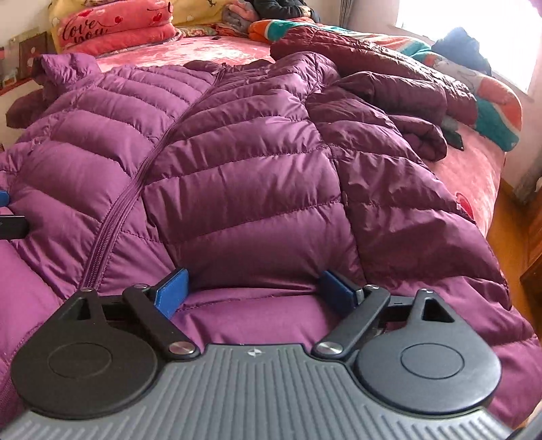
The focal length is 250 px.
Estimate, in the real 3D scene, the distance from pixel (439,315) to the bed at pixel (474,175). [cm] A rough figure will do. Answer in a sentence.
The segment joining pixel (439,315) and the bed at pixel (474,175) has a length of 35 cm.
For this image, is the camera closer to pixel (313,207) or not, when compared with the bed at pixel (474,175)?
yes
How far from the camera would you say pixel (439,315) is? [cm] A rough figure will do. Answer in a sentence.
The depth of pixel (439,315) is 7 cm.
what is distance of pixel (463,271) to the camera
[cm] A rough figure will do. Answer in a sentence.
The camera sees pixel (463,271) at a depth of 12 cm.
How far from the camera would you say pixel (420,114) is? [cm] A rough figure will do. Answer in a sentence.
Pixel (420,114) has a depth from the camera of 30 cm.
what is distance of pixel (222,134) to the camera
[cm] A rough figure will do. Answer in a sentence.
Seen from the camera, pixel (222,134) lies at a depth of 19 cm.
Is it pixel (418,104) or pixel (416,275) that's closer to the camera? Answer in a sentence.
Between pixel (418,104) and pixel (416,275), the one closer to the camera is pixel (416,275).
